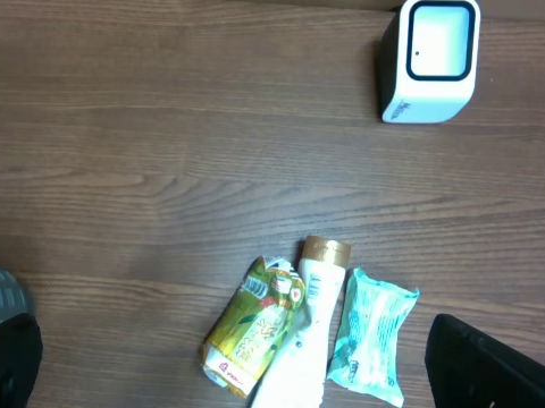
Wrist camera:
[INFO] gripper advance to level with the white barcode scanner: 36.8 cm
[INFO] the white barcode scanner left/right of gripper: Right
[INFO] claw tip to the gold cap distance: 29.7 cm
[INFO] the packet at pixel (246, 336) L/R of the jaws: Right
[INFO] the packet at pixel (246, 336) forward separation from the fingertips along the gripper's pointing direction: 19.7 cm
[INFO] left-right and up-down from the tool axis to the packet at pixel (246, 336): 1.9 cm to the right and 20.2 cm down
